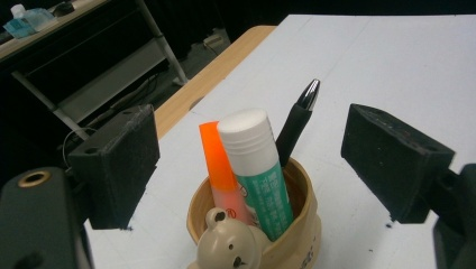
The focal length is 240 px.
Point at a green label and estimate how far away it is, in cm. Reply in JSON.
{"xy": [265, 201], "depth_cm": 12.5}
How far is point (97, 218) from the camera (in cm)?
7.3
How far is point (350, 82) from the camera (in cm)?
29.4
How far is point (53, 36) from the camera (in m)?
0.812
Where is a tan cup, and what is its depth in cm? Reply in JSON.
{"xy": [300, 238], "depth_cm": 13.1}
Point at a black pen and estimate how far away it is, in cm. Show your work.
Position in the image: (294, 126)
Opposite edges: (287, 116), (304, 125)
Span in pixels = √((304 − 287)² + (125 − 116)²) = 19 px
True span ≈ 1.1 cm
Distance from the camera = focal length × true span ÷ span in pixels = 240 × 1.1 ÷ 19 = 13.9 cm
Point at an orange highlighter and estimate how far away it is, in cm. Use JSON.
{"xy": [219, 168], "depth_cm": 14.1}
